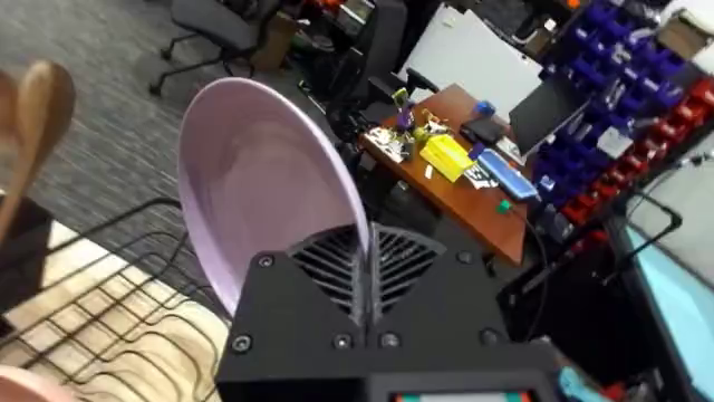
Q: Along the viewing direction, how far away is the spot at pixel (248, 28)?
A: Somewhere near 242.0 cm.
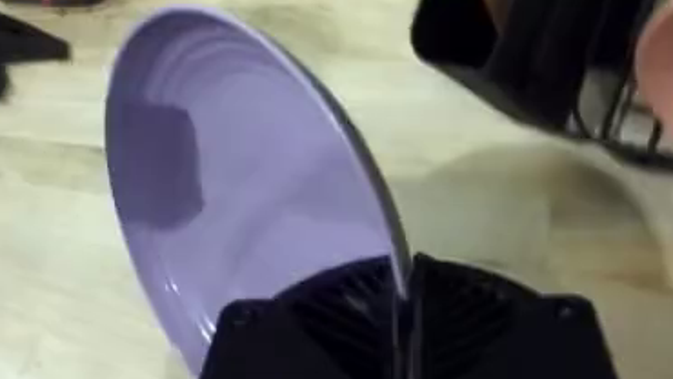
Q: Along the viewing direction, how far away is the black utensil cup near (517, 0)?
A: Somewhere near 29.7 cm.
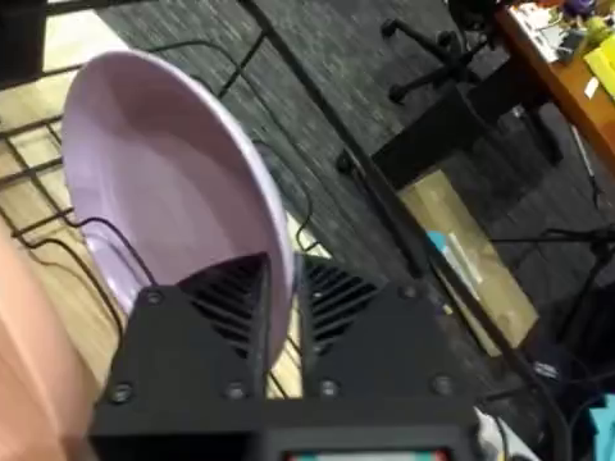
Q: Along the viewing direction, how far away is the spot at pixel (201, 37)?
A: Somewhere near 164.2 cm.
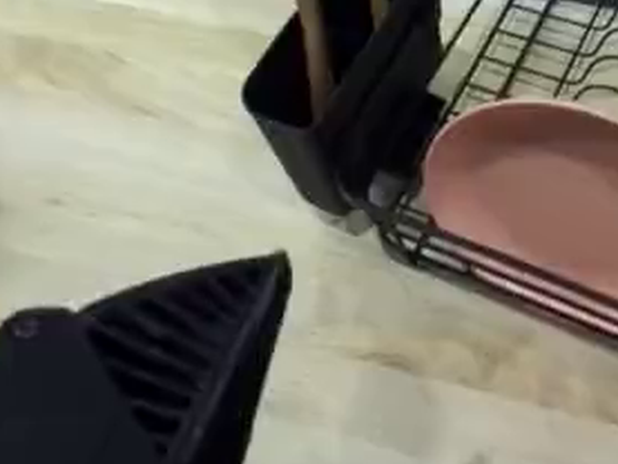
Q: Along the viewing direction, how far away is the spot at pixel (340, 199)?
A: Somewhere near 50.0 cm.
